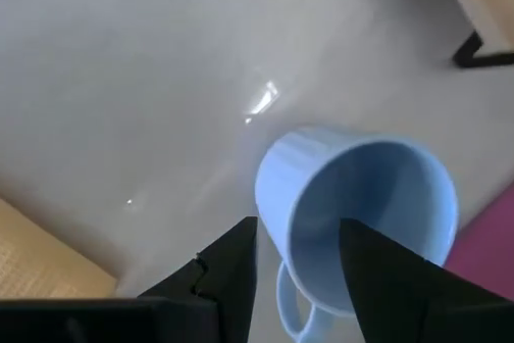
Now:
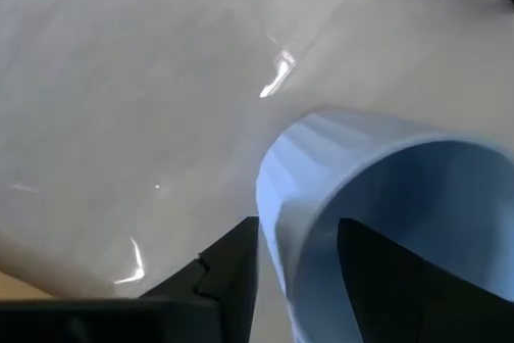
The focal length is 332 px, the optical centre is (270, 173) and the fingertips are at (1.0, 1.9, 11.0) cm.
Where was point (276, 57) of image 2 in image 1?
[262, 88]
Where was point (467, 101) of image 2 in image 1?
[420, 133]
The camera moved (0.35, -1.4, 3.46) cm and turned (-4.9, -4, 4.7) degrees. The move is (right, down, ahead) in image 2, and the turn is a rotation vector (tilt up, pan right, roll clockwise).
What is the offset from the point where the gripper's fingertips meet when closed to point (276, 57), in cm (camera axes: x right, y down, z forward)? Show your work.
Same point in image 1: (262, 88)
Lens distortion: small
Without the rotation = (262, 88) rotated by (4.9, 4, -4.7) degrees = (277, 57)
Parallax in x = 277 − 276 = 1 px, too small to triangulate
Estimated depth ≈ 18.7 cm
Right of the camera = (x − centre x) × depth / focal length = (276 − 270) × 18.7 / 332 = 0.3 cm
Down from the camera = (y − centre y) × depth / focal length = (57 − 173) × 18.7 / 332 = -6.5 cm
From the fingertips = (right, down, depth) − fingertips = (0.3, -6.5, 18.7) − (1.0, 1.9, 11.0) = (-0.7, -8.4, 7.7) cm
Between the fingers? no
